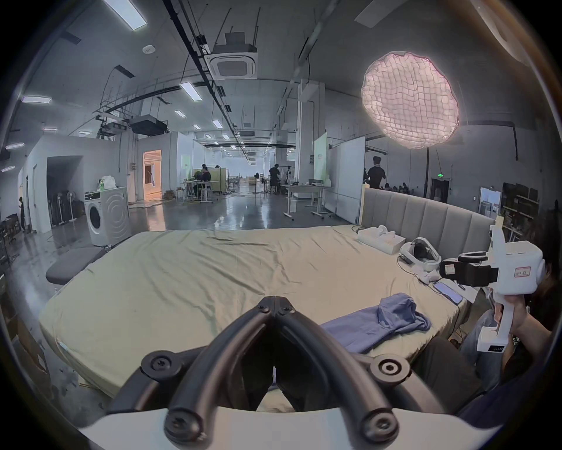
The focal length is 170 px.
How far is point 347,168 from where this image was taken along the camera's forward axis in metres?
3.36

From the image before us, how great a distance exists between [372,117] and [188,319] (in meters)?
1.83

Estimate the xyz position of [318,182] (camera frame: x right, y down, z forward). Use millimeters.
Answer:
(940, -1072, 4016)

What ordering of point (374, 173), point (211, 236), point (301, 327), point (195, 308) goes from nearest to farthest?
point (301, 327) < point (195, 308) < point (211, 236) < point (374, 173)

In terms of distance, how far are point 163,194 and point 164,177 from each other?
28.16 inches

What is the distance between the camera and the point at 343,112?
5.99 m

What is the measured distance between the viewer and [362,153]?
269.6cm

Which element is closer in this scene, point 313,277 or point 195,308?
point 195,308

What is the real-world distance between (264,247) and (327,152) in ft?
12.80

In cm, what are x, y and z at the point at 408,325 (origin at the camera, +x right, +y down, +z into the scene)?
(37.8, 29.6, 34.1)

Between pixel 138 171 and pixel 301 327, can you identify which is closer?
pixel 301 327

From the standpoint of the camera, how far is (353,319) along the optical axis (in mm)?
414

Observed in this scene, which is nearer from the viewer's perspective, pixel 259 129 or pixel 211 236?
pixel 211 236

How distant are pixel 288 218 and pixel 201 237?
8.868 ft

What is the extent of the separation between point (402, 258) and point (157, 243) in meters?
1.51

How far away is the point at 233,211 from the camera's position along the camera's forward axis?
4322mm

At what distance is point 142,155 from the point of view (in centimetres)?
516.2

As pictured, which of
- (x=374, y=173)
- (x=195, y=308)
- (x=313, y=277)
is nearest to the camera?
(x=195, y=308)

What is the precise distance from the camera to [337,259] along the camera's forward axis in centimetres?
81.6

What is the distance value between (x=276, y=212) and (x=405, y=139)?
3.41 m

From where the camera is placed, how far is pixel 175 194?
586.5 centimetres

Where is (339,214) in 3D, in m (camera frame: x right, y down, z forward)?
(1.397, -0.281, 3.826)

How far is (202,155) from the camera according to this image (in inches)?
267.61
